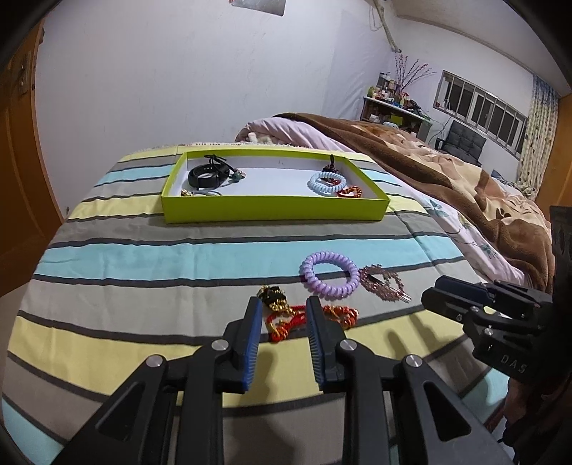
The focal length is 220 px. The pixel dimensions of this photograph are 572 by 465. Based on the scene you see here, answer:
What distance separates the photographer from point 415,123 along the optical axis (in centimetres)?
175.3

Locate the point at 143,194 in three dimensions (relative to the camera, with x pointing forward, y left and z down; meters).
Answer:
(0.257, 0.195, -0.073)

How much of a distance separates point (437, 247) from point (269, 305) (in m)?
0.249

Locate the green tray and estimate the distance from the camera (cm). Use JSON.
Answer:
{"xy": [275, 211], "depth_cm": 23.6}

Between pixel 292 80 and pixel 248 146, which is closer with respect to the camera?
pixel 248 146

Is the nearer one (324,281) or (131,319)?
(131,319)

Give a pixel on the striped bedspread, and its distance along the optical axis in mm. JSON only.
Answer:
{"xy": [143, 258], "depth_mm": 179}

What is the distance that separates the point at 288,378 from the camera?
12.6cm

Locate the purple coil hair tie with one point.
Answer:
(331,274)

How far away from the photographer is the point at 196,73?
33.90 inches

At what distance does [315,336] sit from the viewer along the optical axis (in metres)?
0.086

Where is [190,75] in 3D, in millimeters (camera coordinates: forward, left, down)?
(847, 503, -928)

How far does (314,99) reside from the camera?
151.4 cm

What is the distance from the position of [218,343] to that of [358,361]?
0.053 meters

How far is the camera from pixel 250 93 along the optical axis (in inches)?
45.58

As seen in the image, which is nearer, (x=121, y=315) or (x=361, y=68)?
(x=121, y=315)

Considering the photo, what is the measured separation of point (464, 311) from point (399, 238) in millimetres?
159

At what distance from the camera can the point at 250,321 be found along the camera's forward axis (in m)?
0.093

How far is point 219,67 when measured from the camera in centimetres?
91.6

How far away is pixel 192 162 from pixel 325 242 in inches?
9.59

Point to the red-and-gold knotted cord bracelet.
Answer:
(295, 322)

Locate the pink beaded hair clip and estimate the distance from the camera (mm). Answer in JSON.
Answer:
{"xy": [384, 284], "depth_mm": 197}
